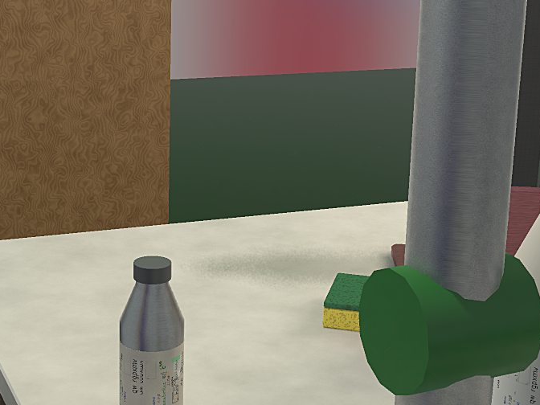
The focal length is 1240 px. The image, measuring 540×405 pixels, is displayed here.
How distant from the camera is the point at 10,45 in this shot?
244.6 cm

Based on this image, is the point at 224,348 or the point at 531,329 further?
the point at 224,348

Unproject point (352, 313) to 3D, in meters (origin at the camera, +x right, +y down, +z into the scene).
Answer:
(0.084, 0.114, 1.273)

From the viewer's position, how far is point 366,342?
2.705ft

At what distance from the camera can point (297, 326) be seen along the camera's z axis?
128.6 cm

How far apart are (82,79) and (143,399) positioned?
160.6 centimetres

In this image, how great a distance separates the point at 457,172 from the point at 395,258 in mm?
716

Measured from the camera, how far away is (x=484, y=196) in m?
0.760

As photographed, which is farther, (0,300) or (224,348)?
(0,300)

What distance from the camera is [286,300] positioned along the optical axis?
1353 mm

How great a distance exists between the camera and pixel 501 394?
0.922 meters

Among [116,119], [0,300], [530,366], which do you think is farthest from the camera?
[116,119]

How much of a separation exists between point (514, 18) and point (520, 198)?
1.549ft

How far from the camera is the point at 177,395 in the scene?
1007 millimetres

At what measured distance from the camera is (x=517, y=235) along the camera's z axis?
4.016ft

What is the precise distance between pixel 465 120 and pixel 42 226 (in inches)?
76.00

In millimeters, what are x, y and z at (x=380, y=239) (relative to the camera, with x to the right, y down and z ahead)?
(139, 46, 1563)
